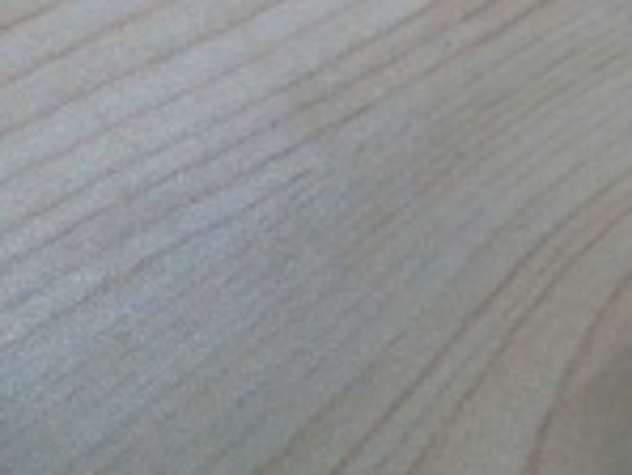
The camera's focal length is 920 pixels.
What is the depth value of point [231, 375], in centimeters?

11.6 cm

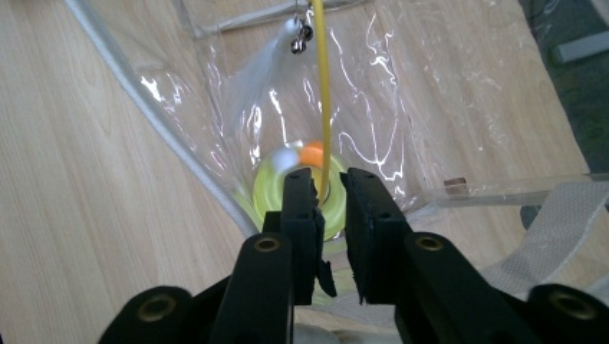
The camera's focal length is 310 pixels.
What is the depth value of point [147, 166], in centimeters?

28.5 cm

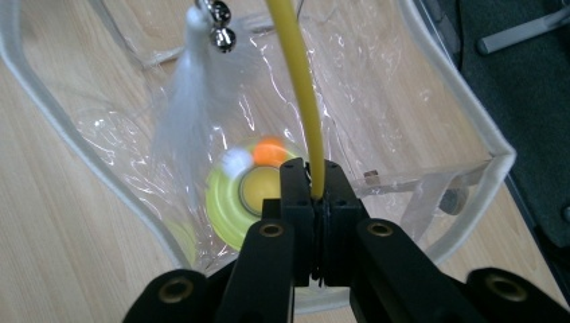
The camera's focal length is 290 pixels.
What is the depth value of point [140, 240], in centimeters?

31.1 cm

